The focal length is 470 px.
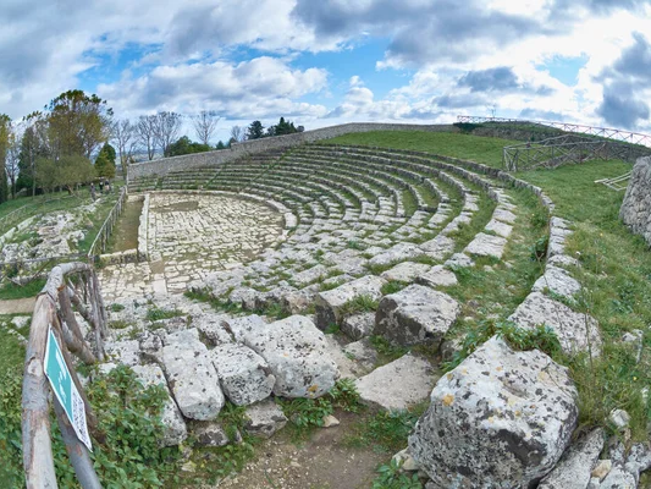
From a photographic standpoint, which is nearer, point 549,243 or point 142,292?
point 549,243

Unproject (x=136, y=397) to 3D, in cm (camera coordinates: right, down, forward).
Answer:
(-141, 114, 348)

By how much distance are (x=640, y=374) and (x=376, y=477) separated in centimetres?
215

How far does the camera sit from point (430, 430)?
295 cm

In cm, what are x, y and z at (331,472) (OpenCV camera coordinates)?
(4, 166, 341)

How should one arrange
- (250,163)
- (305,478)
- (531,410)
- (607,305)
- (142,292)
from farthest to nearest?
(250,163) → (142,292) → (607,305) → (305,478) → (531,410)

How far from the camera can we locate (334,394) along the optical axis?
4067mm

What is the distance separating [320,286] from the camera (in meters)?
7.15

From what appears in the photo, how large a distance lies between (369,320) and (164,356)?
2.33 m

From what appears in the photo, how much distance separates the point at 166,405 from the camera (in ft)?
11.5

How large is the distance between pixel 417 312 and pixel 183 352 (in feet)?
7.52

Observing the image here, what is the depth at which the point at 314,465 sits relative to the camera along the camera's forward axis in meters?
3.49

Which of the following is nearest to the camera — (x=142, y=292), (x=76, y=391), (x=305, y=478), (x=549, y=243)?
(x=76, y=391)

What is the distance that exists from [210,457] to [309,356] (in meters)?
1.12

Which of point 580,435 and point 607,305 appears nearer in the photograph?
point 580,435

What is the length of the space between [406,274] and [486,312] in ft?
5.50

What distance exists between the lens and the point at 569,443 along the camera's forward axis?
291 cm

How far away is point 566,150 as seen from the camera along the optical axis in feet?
56.9

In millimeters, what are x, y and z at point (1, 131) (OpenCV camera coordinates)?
(-21065, -7352, 30406)

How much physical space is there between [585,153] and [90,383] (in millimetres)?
18934

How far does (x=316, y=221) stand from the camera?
52.0 ft

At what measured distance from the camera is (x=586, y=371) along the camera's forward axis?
330 cm

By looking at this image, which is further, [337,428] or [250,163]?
[250,163]
